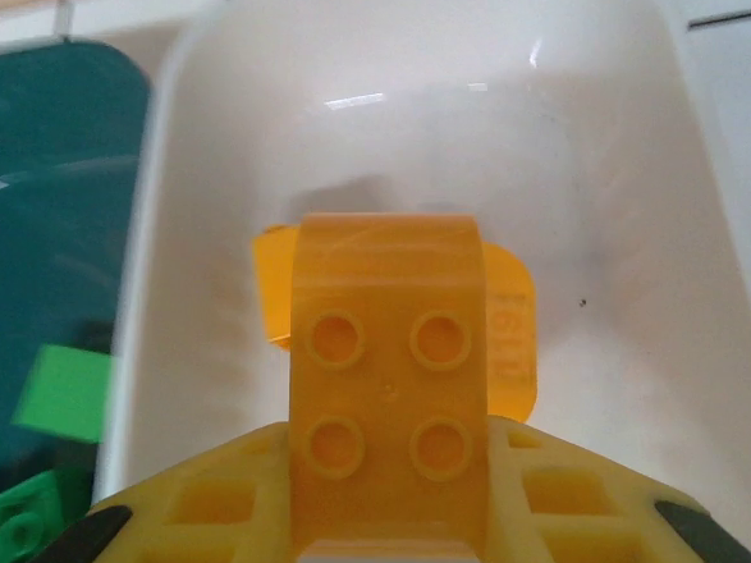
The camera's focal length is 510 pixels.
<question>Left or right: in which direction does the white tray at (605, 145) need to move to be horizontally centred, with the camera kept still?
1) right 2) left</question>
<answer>2</answer>
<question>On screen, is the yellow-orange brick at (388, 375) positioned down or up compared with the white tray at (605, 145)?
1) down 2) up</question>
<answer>1</answer>
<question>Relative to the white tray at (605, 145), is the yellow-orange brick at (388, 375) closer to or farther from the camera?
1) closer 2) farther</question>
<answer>1</answer>
